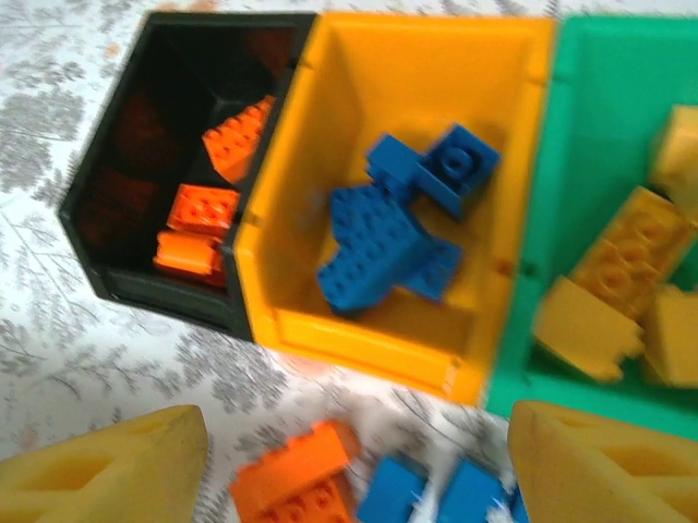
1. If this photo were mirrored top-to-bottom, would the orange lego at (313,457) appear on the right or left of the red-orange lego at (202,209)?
right
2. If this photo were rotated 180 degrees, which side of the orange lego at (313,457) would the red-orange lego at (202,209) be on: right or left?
right
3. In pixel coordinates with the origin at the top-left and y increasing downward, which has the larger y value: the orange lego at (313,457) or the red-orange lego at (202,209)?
the orange lego
